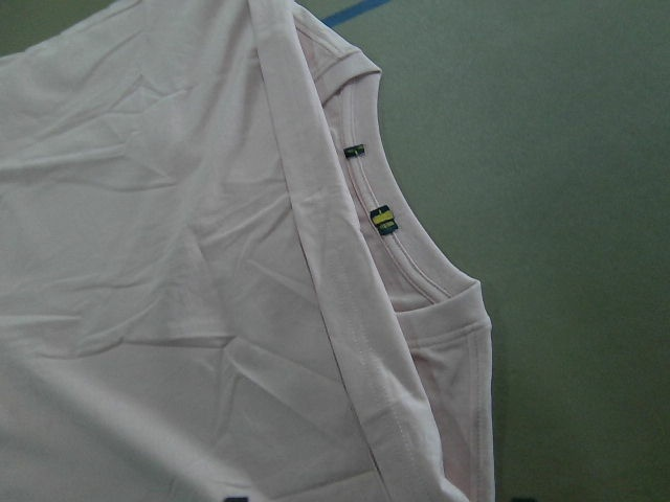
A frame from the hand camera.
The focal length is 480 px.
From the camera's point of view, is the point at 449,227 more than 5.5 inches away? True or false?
True
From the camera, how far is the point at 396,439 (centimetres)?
24.3 centimetres or so.
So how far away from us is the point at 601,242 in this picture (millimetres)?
That's 253 millimetres.
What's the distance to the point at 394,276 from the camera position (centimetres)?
27.3 centimetres from the camera.
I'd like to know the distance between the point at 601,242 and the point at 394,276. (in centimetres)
I'd say 11.0 centimetres.
